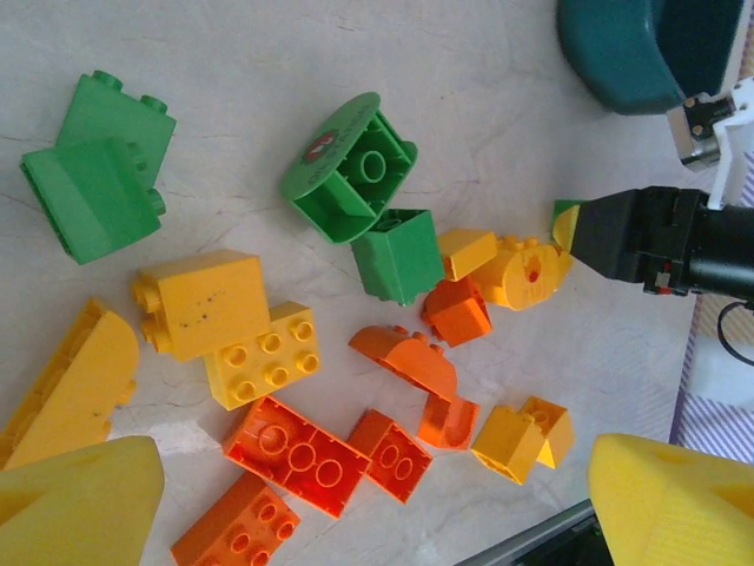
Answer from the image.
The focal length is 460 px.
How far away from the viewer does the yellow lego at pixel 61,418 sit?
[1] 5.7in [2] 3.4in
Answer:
[1]
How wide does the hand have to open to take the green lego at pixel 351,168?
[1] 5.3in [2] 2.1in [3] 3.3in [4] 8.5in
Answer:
[2]
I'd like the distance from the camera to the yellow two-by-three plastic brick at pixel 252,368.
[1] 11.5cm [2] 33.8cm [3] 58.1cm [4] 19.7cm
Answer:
[4]
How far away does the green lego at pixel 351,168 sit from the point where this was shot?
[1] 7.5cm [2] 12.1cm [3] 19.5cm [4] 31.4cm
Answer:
[3]
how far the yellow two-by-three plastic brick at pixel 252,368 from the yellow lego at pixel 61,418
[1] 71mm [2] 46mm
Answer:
[1]
